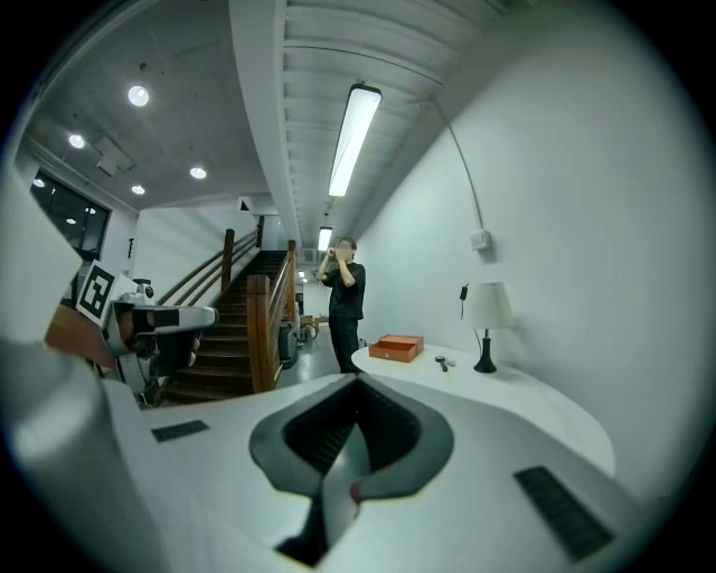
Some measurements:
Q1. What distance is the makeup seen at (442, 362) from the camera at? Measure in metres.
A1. 0.72

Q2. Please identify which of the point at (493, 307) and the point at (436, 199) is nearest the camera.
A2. point at (493, 307)

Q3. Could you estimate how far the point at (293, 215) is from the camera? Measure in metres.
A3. 2.43

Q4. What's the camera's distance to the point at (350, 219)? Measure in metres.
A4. 3.13

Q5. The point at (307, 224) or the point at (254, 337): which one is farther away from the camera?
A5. point at (307, 224)

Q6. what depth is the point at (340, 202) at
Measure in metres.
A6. 2.50

